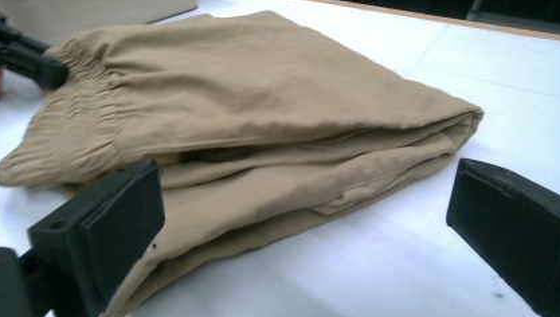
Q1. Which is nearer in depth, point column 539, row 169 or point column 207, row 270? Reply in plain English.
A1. Of point column 539, row 169 and point column 207, row 270, the lower depth value goes to point column 207, row 270.

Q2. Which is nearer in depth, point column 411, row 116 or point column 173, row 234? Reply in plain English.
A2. Of point column 411, row 116 and point column 173, row 234, the lower depth value goes to point column 173, row 234.

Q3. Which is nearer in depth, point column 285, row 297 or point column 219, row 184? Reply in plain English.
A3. Of point column 285, row 297 and point column 219, row 184, the lower depth value goes to point column 285, row 297.

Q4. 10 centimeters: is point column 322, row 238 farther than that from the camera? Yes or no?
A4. yes

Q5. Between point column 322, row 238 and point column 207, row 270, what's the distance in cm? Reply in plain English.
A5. The distance from point column 322, row 238 to point column 207, row 270 is 5.9 centimeters.

